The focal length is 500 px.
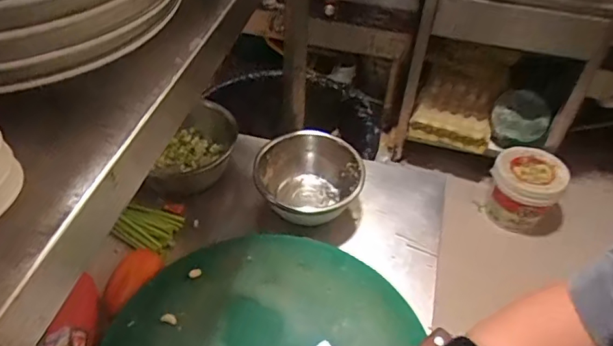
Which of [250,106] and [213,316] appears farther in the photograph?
[250,106]

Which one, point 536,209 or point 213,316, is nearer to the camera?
point 213,316

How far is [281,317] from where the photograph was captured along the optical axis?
0.648m

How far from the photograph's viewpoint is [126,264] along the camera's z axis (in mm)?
694

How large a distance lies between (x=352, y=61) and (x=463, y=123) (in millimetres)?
410

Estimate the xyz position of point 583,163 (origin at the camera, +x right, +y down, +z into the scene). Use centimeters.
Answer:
(104.2, -3.5, 186.5)

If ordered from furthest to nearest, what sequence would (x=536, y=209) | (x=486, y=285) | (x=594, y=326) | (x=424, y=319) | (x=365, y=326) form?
(x=486, y=285), (x=536, y=209), (x=424, y=319), (x=365, y=326), (x=594, y=326)

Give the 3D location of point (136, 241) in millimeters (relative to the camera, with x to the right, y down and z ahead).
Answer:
(-255, 103, 745)

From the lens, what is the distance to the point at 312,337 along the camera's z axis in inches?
24.66

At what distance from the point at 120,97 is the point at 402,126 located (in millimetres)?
1574

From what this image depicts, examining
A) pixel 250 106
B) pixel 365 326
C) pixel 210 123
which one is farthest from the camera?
pixel 250 106

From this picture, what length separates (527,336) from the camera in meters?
0.352

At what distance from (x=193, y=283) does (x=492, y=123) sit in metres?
1.234

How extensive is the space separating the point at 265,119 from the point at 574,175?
3.550ft

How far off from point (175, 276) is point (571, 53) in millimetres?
1335

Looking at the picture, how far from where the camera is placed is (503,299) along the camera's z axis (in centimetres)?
193.9

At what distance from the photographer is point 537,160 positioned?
1.652 meters

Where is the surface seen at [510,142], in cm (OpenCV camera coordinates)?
(67.9, -10.0, 164.8)

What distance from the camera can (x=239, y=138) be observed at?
891 millimetres

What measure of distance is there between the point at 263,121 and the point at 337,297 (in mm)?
872

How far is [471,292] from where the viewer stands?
6.310 feet

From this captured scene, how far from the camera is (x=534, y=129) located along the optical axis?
1648 millimetres

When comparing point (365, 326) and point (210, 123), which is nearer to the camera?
point (365, 326)
